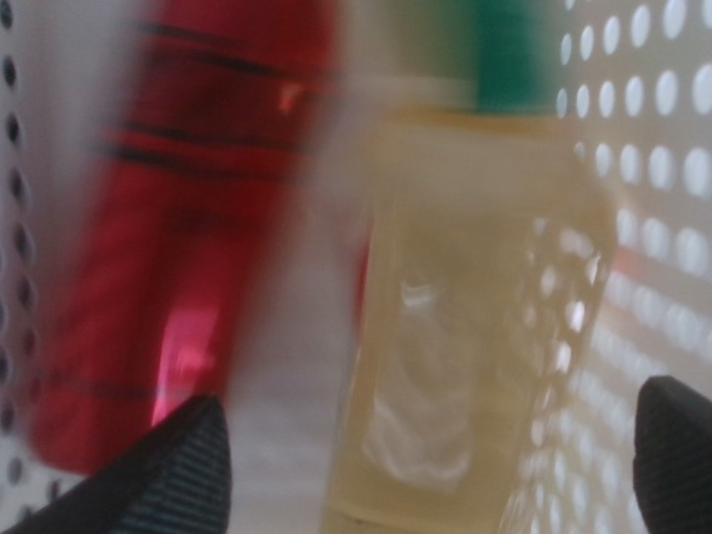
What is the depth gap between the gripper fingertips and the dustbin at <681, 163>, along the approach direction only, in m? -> 0.116 metres.
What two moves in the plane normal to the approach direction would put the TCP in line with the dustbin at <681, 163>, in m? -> Right 0.082 metres, up 0.025 metres.
